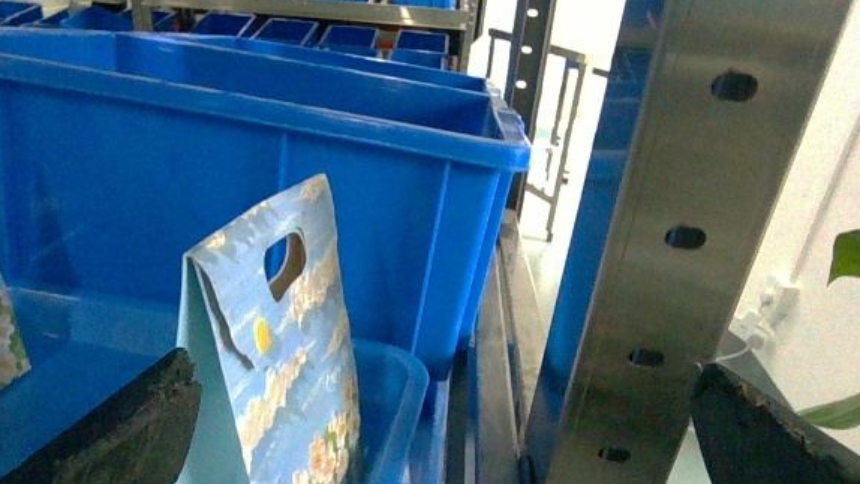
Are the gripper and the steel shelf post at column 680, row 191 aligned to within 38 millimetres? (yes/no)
no

